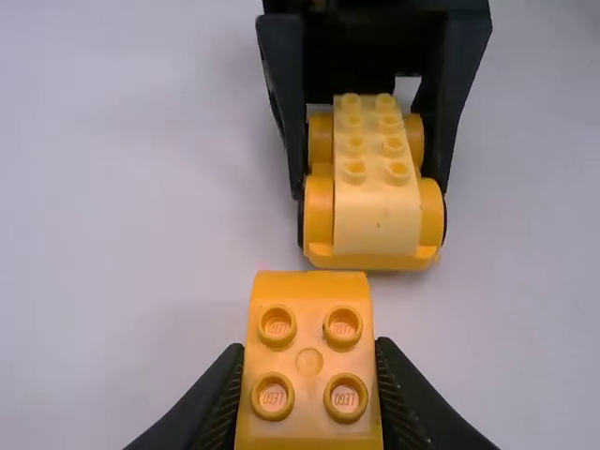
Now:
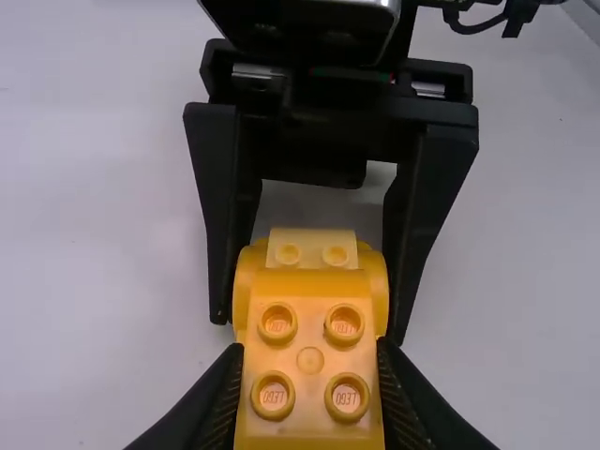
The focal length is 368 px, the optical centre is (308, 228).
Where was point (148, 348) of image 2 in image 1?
[225, 174]
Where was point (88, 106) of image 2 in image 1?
[175, 43]
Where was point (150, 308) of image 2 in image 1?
[226, 154]
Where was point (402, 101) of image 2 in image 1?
out of view
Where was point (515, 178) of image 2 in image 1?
[511, 89]
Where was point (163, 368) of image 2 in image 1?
[236, 184]
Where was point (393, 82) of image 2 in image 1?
out of view
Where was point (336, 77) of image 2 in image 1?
out of view
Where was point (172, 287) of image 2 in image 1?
[241, 143]
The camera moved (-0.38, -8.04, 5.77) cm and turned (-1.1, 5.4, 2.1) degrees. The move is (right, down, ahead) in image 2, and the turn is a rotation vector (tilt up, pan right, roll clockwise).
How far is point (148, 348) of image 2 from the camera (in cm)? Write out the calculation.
Match in image 1: (225, 174)
Lens distortion: small
Without the rotation = (225, 174) rotated by (1.1, -5.4, -2.1) degrees = (185, 169)
Disparity in y = 169 − 348 = -179 px
Pixels from centre = 169 − 228 = -59 px
Depth = (focal length × move down − pixels from centre × move ahead) ÷ disparity = (368 × (-8.04) − (-59) × 5.77) ÷ (-179) = (-2958.72 − (-340.43)) ÷ (-179) = -2618.29 ÷ (-179) = 14.6 cm
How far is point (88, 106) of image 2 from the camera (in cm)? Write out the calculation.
Match in image 1: (175, 43)
Lens distortion: small
Without the rotation = (175, 43) rotated by (1.1, -5.4, -2.1) degrees = (125, 32)
Disparity in y = 32 − 106 = -74 px
Pixels from centre = 32 − 228 = -196 px
Depth = (focal length × move down − pixels from centre × move ahead) ÷ disparity = (368 × (-8.04) − (-196) × 5.77) ÷ (-74) = (-2958.72 − (-1130.92)) ÷ (-74) = -1827.8 ÷ (-74) = 24.7 cm
